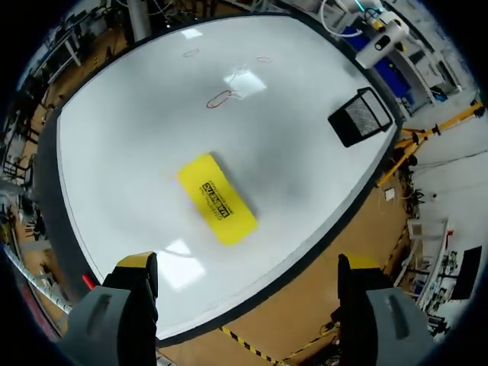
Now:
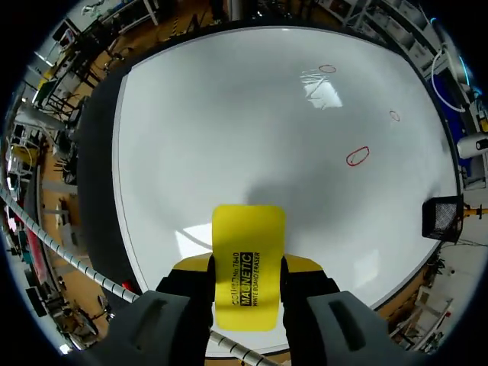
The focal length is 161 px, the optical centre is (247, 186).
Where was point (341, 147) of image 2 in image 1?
[200, 99]
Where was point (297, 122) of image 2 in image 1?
[163, 97]
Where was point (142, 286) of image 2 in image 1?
[94, 269]
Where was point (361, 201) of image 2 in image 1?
[230, 129]
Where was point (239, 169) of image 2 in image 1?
[128, 143]
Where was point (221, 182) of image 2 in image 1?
[119, 156]
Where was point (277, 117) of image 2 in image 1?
[149, 100]
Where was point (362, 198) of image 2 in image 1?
[231, 126]
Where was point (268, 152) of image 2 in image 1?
[144, 124]
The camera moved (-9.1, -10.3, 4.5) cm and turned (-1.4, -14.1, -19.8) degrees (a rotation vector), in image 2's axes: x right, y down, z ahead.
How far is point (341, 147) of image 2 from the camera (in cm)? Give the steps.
Match in image 1: (200, 99)
Lens distortion: too large to triangulate
Depth by eye ≈ 18.2 cm
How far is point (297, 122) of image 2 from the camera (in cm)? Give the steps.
Match in image 1: (163, 97)
Lens distortion: too large to triangulate
Depth by eye ≈ 18.6 cm
